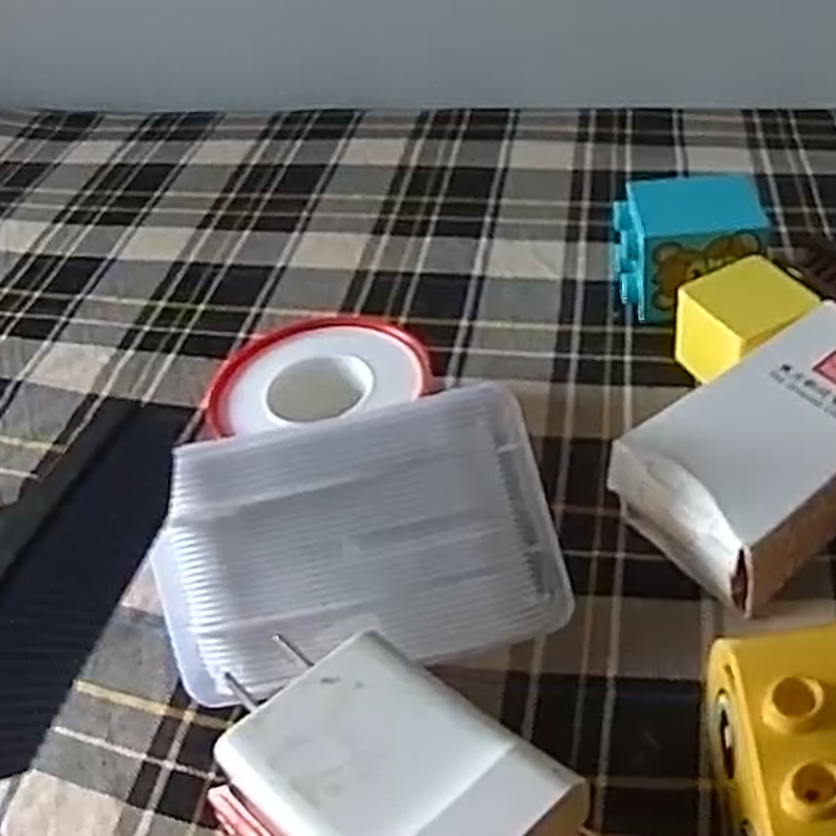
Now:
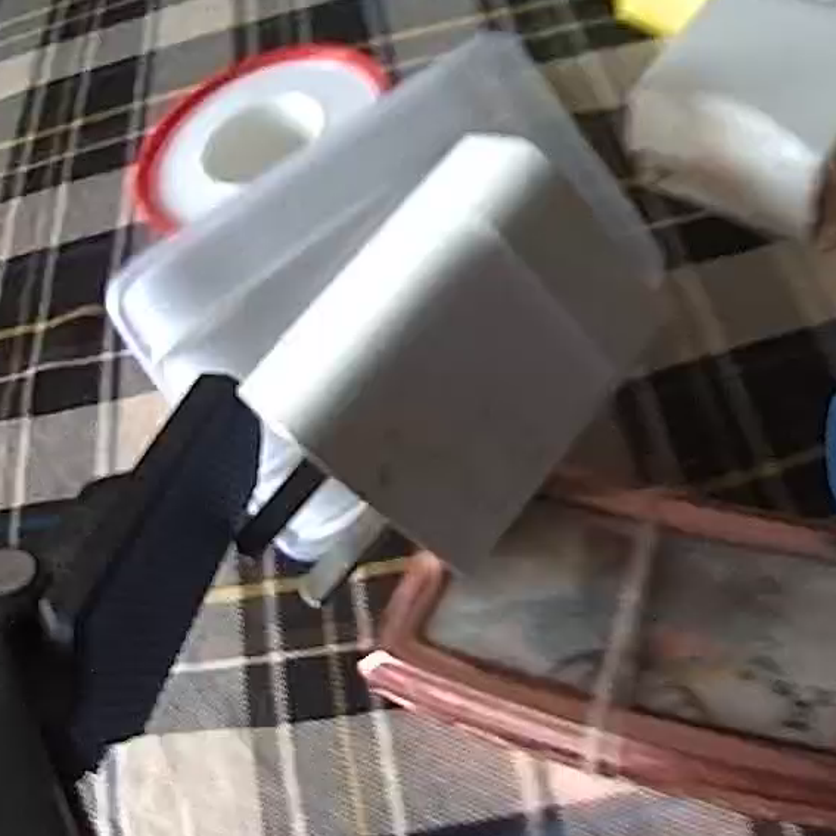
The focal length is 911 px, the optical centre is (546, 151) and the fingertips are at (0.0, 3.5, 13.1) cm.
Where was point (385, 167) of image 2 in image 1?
[377, 456]
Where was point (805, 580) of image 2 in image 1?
out of view
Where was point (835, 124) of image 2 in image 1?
[774, 519]
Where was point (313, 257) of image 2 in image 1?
[302, 499]
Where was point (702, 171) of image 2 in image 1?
[657, 524]
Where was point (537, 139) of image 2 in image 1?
[498, 473]
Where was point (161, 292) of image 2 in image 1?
[186, 476]
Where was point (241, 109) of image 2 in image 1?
[316, 356]
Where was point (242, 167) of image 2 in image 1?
[294, 405]
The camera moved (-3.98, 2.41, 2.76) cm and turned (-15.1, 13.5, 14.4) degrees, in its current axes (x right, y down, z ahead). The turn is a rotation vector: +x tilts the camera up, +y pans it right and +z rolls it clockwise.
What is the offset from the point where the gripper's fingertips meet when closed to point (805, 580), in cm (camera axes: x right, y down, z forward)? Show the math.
In image 1: out of view, so can't triangulate
Depth ≈ 11.1 cm
Right of the camera ≈ 3.5 cm
Down from the camera ≈ 5.9 cm
From the fingertips = (right, down, depth) - fingertips = (3.5, 5.9, 11.1) - (0.0, 3.5, 13.1) = (3.5, 2.4, -2.0) cm
Between the fingers? maybe
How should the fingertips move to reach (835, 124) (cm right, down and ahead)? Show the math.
In image 1: (774, 519)
Lens distortion: significant, but it mostly cancels in the depth
Without the rotation = (774, 519) rotated by (15.1, -13.5, -14.4) degrees = (596, 219)
Parallax in x = 596 - 835 = -239 px
Pixels from centre = 596 - 546 = 50 px
Depth = (focal length * move right - pixels from centre * move ahead) / parallax = (911 * (-3.98) - 50 * 2.76) / (-239) = (-3625.78 - 138) / (-239) = -3763.78 / (-239) = 15.7 cm
Right of the camera ≈ 5.2 cm
Down from the camera ≈ -0.5 cm
From the fingertips = (right, down, depth) - fingertips = (5.2, -0.5, 15.7) - (0.0, 3.5, 13.1) = (5.2, -4.0, 2.6) cm
Between the fingers? no
